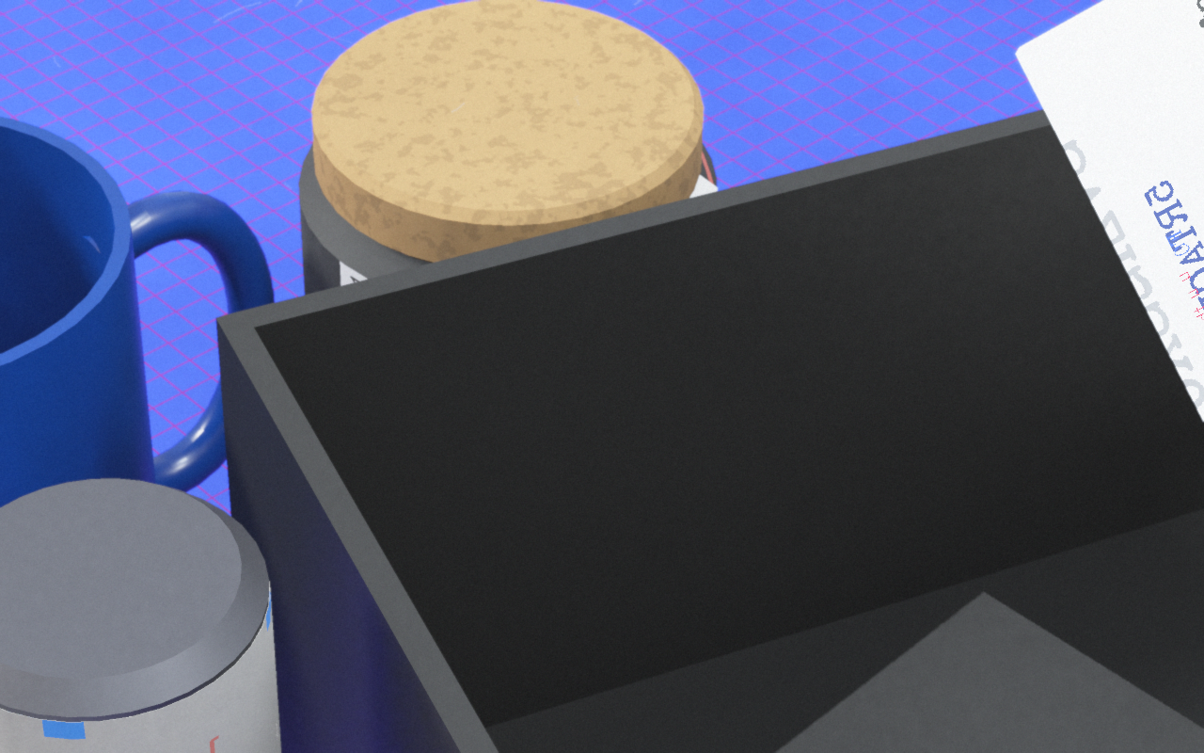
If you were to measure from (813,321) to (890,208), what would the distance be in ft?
0.09

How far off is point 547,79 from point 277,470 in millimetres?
132

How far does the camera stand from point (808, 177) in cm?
59.6

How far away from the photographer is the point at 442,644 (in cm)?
62.6

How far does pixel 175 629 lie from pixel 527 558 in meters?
0.15

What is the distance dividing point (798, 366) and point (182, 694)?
185 mm

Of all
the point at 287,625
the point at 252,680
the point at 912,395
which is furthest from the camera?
the point at 912,395

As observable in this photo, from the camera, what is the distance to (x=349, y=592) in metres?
0.52

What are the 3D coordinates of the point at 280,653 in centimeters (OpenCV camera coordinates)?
(-5.8, 5.0, 57.9)

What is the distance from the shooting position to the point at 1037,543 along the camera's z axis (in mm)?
685

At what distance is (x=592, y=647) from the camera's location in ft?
2.12

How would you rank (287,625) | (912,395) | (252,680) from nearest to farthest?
1. (252,680)
2. (287,625)
3. (912,395)

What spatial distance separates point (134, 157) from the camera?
31.61 inches

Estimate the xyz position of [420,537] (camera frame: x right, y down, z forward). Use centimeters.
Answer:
(-3.4, 3.1, 60.6)

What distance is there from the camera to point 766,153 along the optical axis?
2.654ft

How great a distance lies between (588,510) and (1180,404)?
0.456 ft

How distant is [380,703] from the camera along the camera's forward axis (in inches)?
20.42

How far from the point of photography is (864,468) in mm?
647

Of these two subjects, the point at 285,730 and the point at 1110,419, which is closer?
the point at 285,730

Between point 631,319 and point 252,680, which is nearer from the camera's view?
point 252,680

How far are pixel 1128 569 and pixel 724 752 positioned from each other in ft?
0.34

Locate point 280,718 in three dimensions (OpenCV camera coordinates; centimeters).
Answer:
(-6.0, 6.4, 59.4)
